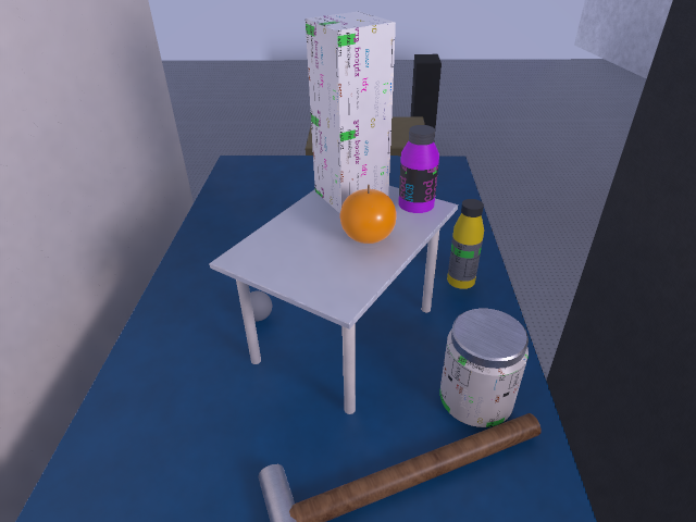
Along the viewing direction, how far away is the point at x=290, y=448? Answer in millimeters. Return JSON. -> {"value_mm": 559}
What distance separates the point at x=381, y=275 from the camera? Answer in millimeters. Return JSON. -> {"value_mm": 532}
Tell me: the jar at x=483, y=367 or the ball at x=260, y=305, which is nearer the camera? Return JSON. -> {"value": "jar"}
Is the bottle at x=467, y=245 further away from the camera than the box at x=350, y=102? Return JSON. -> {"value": true}
